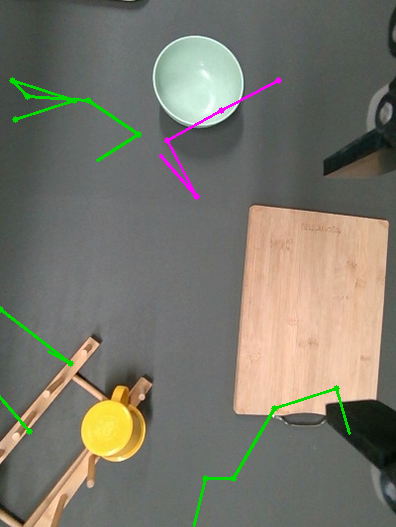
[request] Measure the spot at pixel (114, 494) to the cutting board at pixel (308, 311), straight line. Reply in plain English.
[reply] 16.3 inches
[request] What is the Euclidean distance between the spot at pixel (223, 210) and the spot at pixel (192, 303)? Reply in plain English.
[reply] Straight line: 6.2 inches.
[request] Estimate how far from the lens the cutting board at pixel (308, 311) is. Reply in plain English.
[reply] The camera is 24.3 inches from the cutting board at pixel (308, 311).
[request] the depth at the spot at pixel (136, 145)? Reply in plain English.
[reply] I'd say 23.7 inches.
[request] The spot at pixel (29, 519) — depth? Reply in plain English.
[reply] I'd estimate 22.0 inches.
